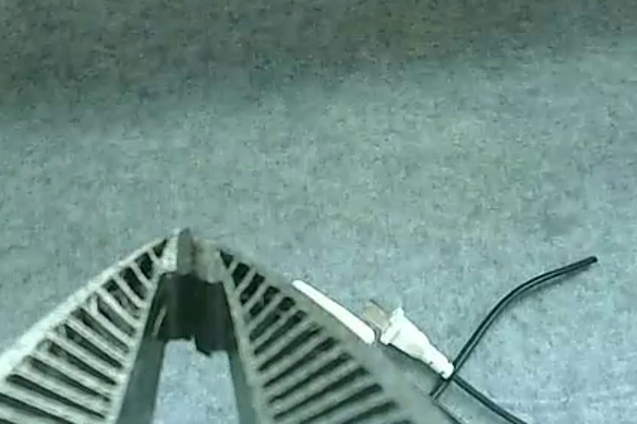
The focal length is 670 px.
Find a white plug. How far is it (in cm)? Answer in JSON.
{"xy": [396, 330], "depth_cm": 34.1}
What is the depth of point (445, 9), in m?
0.45
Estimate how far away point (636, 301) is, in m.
0.37
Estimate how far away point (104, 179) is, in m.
0.39
